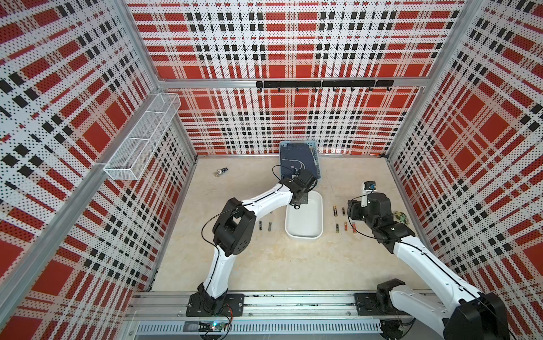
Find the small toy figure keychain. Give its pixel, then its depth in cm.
(217, 173), 113.0 cm
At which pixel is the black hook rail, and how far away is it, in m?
(371, 83), 0.901 m
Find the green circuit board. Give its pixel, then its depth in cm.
(213, 325), 70.3 cm
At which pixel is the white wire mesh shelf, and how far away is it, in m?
(131, 158), 0.707 m
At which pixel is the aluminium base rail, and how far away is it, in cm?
(265, 316), 73.3 cm
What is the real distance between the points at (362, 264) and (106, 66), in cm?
115.6
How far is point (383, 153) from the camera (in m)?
1.274
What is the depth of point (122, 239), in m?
0.725
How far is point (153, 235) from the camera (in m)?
0.896
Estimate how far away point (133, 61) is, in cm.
79.3
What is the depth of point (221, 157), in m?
1.281
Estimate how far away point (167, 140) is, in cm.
102.7
